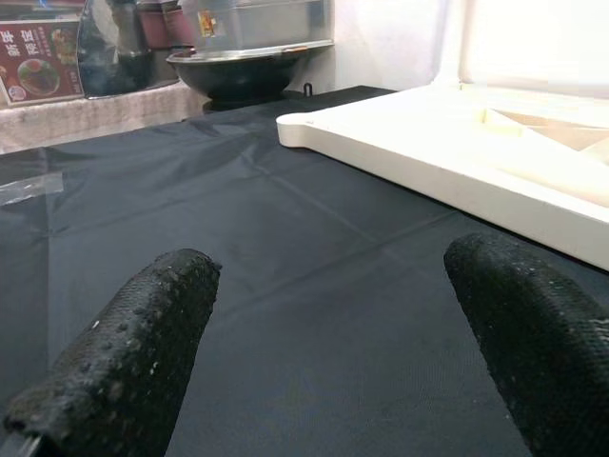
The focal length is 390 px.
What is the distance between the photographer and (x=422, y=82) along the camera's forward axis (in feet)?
2.548

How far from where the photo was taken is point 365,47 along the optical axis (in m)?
0.870

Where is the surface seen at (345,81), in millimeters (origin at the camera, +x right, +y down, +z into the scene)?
(96, -360, 956)

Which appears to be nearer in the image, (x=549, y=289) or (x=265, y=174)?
(x=549, y=289)

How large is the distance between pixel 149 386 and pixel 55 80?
3.924ft

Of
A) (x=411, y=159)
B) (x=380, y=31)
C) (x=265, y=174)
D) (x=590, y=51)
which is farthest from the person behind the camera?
(x=380, y=31)

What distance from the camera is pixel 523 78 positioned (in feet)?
2.055

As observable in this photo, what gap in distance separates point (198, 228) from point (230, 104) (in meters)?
0.664

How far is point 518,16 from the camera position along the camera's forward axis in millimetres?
604

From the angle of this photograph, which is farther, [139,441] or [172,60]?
[172,60]

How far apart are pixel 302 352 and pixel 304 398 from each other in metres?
0.029

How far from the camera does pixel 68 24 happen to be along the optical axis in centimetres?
96.4

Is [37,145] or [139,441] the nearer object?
[139,441]

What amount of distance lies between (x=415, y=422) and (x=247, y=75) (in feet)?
2.836

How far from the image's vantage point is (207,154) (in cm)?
54.2

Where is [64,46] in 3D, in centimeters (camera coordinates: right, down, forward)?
(-62.3, -45.9, 97.7)

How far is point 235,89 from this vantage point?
0.920 metres

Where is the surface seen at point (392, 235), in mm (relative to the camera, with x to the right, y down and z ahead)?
(71, 8, 320)

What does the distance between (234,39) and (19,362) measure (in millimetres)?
795

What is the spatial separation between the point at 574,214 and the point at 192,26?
0.975 m

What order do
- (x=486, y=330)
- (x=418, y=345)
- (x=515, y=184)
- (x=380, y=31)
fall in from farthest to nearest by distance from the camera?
1. (x=380, y=31)
2. (x=515, y=184)
3. (x=418, y=345)
4. (x=486, y=330)

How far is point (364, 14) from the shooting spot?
0.841 metres

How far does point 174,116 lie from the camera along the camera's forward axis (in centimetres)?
114.8
